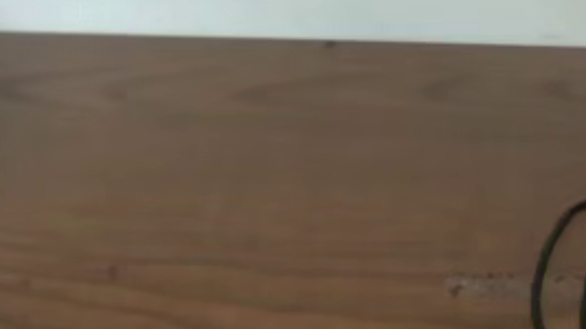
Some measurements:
Input: the camera and the spot at pixel [137, 259] less than 900 millimeters apart? Format: JSON
Output: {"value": true}
Input: Measure how far the spot at pixel [137, 259] and the spot at pixel [64, 20] are from each other. Measure in millimeters. Format: JSON
Output: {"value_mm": 345}
Input: At what distance from the camera does the spot at pixel [97, 233] appear? Measure in millimeters. Format: JSON
Output: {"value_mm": 412}
Input: Which lies at the greater depth: the spot at pixel [64, 20] or the spot at pixel [58, 216]? Format: JSON
Output: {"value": "spot at pixel [64, 20]"}
Input: How far is the spot at pixel [95, 325] from the spot at pixel [396, 198]? Measure in millimeters. Format: JSON
Output: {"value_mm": 175}
Input: distance camera the spot at pixel [165, 284]
Measure in millimeters. Format: JSON
Output: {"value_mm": 371}
